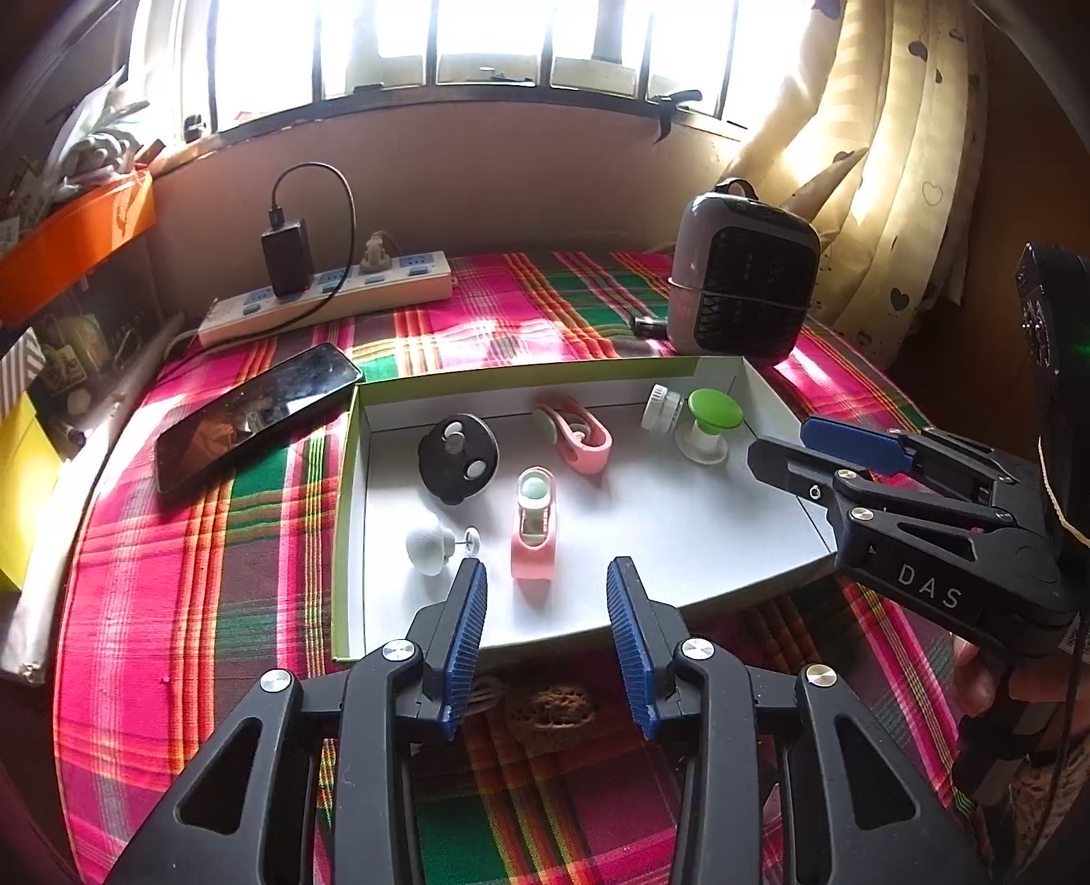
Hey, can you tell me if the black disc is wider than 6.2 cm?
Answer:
no
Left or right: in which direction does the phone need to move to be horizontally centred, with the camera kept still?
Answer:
right
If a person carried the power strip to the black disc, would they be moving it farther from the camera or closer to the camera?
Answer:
closer
